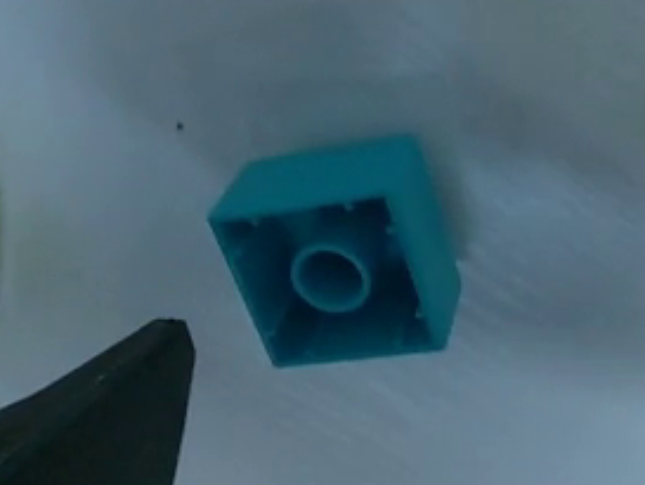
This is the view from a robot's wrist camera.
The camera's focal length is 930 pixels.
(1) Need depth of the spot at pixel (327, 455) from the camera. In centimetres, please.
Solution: About 20 centimetres from the camera.
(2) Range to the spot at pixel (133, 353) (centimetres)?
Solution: Depth: 13 centimetres.
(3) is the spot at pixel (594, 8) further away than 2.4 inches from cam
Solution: Yes.
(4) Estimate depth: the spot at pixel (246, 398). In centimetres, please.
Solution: Close to 20 centimetres.
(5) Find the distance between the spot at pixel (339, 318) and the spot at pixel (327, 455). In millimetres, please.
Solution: roughly 55 millimetres
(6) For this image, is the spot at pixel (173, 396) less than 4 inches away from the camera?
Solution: No.
